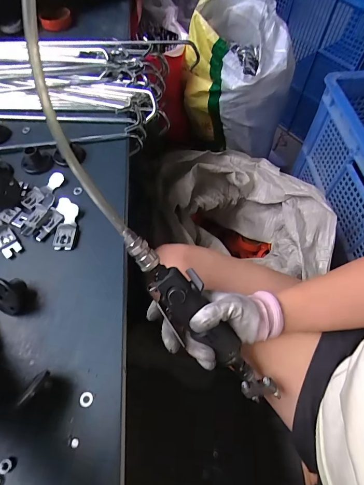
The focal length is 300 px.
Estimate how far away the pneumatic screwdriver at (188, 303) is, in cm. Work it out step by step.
Opposite edges: (132, 232), (253, 400)
Actual span parallel to the image plane ≈ 24.2 cm
Span in the image = √((253 - 132)² + (400 - 232)²) = 207 px
Depth = focal length · actual span / span in the image = 300 · 24.2 / 207 = 35.1 cm
